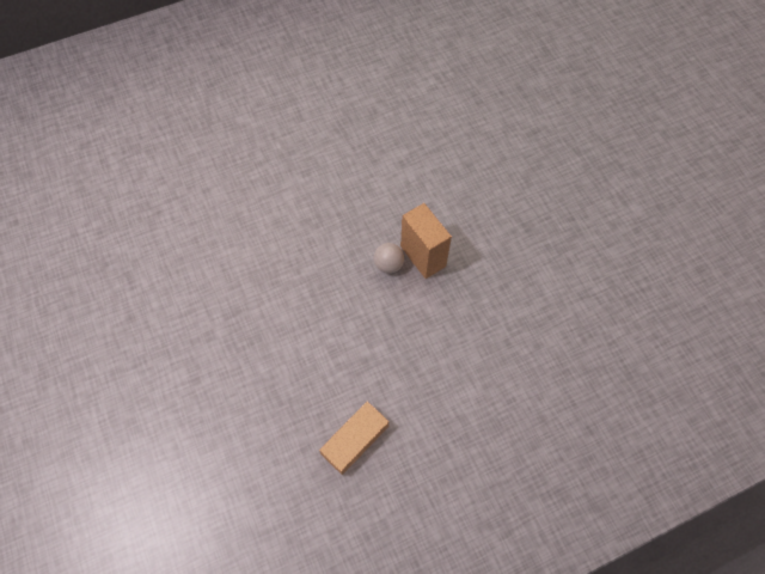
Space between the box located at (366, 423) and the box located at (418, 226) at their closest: 18.8 cm
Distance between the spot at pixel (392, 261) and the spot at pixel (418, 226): 6.2 cm
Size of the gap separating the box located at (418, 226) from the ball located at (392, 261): 0.9 cm
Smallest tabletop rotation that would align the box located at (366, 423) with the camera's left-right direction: 46°
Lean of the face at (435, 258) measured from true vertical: 0°
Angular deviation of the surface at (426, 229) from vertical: 90°
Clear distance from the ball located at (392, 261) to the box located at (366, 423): 17.6 cm
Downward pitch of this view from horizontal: 64°
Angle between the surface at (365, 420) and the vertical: 90°
